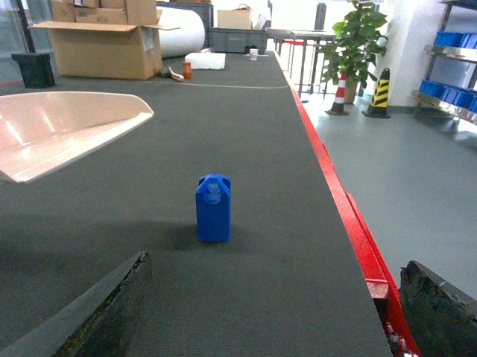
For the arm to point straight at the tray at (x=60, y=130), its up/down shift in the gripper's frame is 7.2cm down.
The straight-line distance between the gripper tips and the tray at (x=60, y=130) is 42.0cm.
